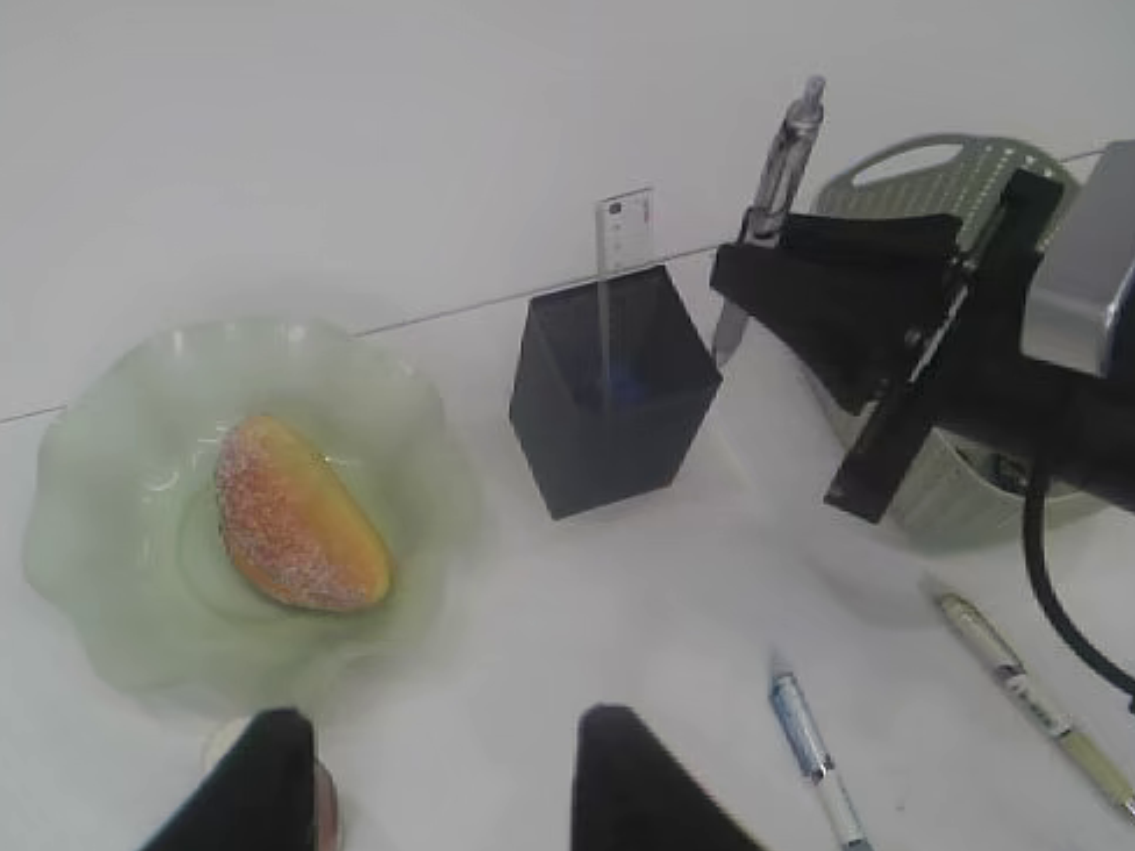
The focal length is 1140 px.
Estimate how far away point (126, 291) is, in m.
0.683
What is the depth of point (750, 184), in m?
0.732
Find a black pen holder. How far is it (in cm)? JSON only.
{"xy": [603, 428], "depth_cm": 53.8}
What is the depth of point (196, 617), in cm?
58.5
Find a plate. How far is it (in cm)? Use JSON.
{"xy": [124, 549], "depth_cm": 58.9}
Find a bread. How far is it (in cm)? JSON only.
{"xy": [298, 538], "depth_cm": 54.3}
